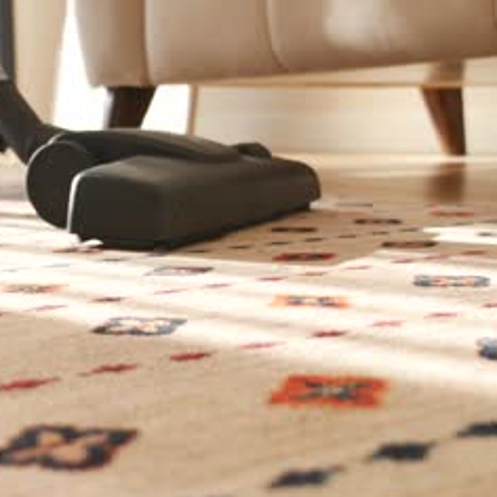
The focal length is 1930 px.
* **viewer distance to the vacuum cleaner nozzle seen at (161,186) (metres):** 1.6
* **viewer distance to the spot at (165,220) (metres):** 1.6
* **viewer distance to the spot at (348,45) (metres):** 2.1
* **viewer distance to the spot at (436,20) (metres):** 2.0
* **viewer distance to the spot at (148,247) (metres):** 1.6
